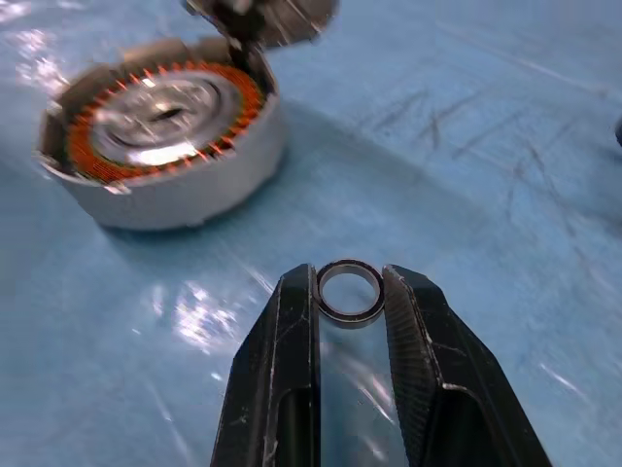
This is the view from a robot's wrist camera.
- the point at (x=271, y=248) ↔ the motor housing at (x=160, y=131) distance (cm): 6.1
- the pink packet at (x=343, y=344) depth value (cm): Not in the image.
